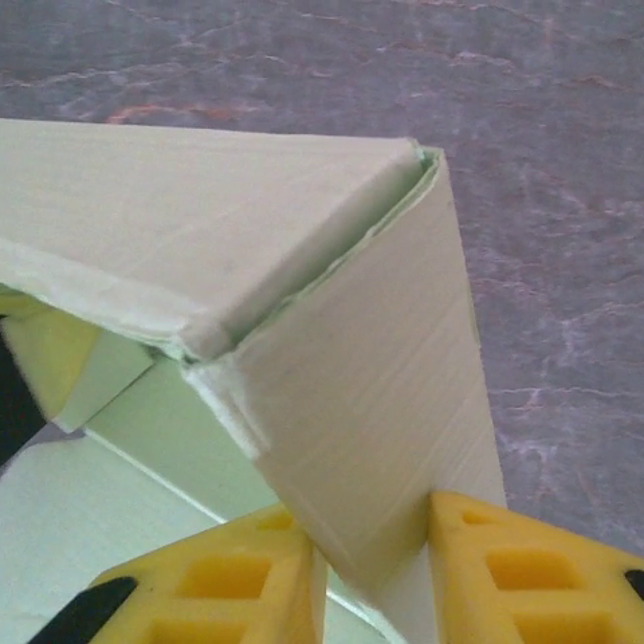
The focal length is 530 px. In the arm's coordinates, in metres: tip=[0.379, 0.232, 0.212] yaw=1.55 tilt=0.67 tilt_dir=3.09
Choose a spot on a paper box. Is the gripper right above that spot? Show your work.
Paper box: pixel (344, 377)
Going straight down, the gripper lands at: (376, 514)
Offset right in the picture: about -0.004 m
Offset up in the picture: about 0.022 m
Picture right, in the arm's axes = (cos(yaw), sin(yaw)) = (cos(1.55), sin(1.55)) = (0.021, 1.000)
Picture up, in the arm's axes = (-sin(yaw), cos(yaw)) = (-1.000, 0.021)
Move = offset right * picture right + offset up * picture up = -0.004 * (0.021, 1.000) + 0.022 * (-1.000, 0.021) = (-0.022, -0.004) m
Goal = tip + move = (0.379, 0.232) + (-0.022, -0.004) = (0.357, 0.228) m
Length of the move = sqrt((-0.022)^2 + (-0.004)^2) = 0.022 m
Lined up (within 0.02 m)? 0.022 >= 0.02, so no
